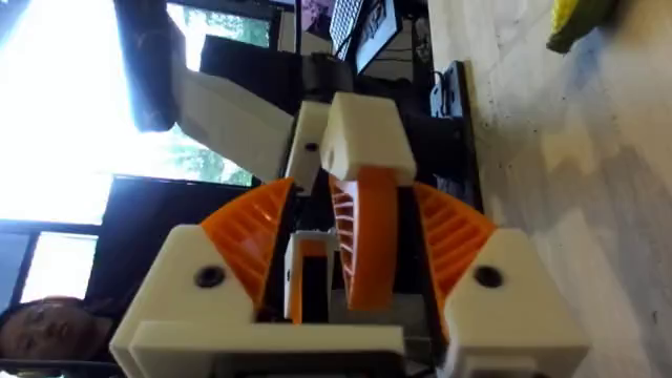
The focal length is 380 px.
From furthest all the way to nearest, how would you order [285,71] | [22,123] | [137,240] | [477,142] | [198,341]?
[22,123] > [137,240] > [477,142] > [285,71] > [198,341]

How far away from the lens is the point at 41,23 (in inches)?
103.81

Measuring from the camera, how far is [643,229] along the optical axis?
21.0 cm

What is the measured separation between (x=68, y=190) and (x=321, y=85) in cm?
253.0

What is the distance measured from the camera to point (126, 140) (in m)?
2.516

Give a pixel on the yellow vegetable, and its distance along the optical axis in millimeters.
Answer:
[585,22], 246 millimeters

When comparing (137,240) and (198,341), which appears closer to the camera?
(198,341)

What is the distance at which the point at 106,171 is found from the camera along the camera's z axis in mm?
2387

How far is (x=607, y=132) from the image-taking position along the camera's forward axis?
240 millimetres

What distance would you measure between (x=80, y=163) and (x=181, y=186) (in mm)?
854

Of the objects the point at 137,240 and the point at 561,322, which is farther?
the point at 137,240

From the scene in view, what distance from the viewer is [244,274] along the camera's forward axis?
0.116m

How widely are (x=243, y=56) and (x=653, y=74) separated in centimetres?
27.1

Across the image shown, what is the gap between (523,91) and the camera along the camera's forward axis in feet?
1.080

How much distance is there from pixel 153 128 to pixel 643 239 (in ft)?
1.038

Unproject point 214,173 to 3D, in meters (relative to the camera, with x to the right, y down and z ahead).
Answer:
(-0.852, -0.069, 2.603)

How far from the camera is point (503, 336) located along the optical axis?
9.7 centimetres

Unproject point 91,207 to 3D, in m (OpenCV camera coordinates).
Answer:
(-1.465, 0.138, 2.262)
